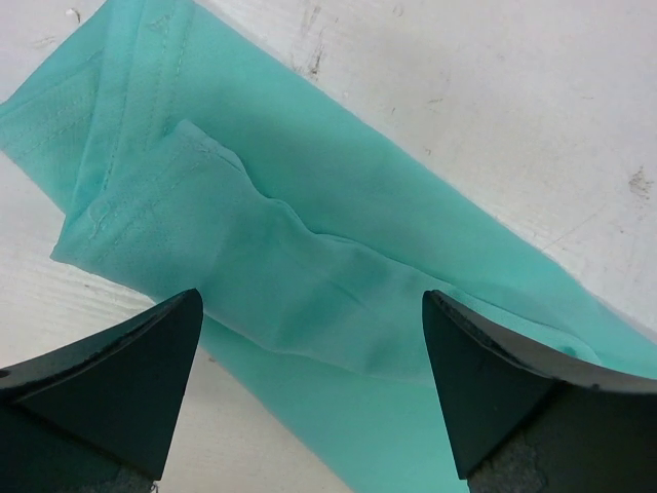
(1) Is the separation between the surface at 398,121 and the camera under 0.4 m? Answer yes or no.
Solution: yes
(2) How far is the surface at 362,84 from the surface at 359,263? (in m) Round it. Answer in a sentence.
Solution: It comes to 0.08 m.
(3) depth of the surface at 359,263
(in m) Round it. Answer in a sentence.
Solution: It's about 0.20 m away.
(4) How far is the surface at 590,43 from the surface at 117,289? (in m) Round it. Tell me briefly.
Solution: Roughly 0.26 m in a straight line.
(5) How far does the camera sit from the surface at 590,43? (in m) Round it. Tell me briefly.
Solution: Approximately 0.20 m.
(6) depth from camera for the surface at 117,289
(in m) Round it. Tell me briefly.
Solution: Roughly 0.18 m.
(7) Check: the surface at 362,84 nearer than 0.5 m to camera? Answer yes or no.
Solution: yes
